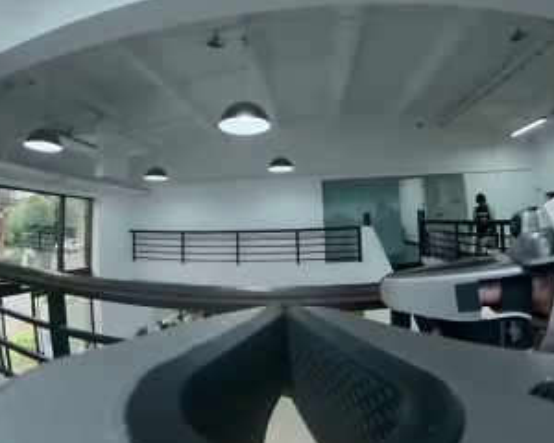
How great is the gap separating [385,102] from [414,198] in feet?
8.999

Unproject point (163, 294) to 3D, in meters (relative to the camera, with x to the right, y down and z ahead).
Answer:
(-0.397, 0.265, 0.954)

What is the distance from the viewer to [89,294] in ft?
3.272

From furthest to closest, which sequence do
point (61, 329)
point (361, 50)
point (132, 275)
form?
1. point (132, 275)
2. point (361, 50)
3. point (61, 329)

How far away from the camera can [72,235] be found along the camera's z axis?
582.0 cm

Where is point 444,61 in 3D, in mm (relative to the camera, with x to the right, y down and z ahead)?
(2808, -2566, 3721)

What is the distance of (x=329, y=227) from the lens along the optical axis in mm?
6937

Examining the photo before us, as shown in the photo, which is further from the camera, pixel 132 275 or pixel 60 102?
pixel 132 275

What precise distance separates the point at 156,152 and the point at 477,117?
328.22 inches

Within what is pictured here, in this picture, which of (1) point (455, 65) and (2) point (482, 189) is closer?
(1) point (455, 65)

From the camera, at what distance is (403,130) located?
6407 millimetres

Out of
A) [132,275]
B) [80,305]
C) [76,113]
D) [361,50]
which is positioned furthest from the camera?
[132,275]

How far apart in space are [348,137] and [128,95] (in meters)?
4.950

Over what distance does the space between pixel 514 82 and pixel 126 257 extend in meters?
9.997

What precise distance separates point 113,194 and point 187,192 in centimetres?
193.1

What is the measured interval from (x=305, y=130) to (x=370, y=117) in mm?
1624

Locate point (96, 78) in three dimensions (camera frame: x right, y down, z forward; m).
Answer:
(-2.816, -2.115, 3.505)

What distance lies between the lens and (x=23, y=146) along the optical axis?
3.570 meters

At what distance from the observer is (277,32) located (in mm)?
3081

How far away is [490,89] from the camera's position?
427.2cm

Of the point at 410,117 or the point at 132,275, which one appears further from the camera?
the point at 132,275

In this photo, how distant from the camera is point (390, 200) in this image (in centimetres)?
683.3

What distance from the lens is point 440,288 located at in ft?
0.596
